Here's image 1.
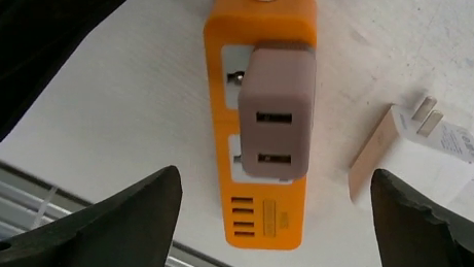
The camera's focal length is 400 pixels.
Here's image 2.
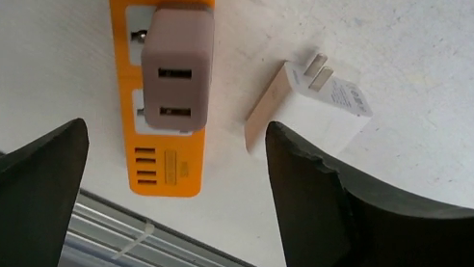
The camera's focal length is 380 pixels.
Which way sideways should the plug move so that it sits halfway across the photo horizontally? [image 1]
Left
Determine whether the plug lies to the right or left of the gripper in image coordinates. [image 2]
Right
